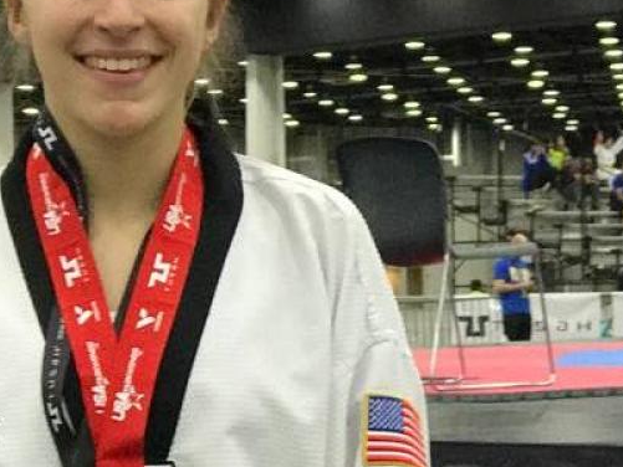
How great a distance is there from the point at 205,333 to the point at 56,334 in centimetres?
11

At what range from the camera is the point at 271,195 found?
66.7 inches

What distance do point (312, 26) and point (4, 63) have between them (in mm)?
26270

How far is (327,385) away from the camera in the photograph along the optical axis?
1617 mm

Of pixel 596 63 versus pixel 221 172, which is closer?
pixel 221 172

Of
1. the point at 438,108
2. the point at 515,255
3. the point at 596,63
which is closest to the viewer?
the point at 515,255

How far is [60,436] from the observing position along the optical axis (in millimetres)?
1538

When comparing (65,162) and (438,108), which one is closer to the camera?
(65,162)

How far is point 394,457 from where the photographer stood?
161 centimetres

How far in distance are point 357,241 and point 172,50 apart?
0.21 metres

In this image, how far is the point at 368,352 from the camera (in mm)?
1645

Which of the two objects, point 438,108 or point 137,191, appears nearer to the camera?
point 137,191

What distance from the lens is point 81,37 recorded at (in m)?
1.62

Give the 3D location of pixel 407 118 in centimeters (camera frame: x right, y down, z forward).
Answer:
(217, -261, 4759)

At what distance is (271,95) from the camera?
2880 centimetres

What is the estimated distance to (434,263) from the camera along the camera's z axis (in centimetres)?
724

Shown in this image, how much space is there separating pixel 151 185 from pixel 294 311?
0.16 meters

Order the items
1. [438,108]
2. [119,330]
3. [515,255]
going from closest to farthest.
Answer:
1. [119,330]
2. [515,255]
3. [438,108]

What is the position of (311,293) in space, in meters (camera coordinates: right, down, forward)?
(0.00, 0.05, 1.63)

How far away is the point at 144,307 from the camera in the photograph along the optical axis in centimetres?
156

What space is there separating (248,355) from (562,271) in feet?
57.2

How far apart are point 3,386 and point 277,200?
0.27 m

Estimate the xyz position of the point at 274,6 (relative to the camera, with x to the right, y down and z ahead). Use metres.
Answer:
(-0.49, -3.03, 28.30)
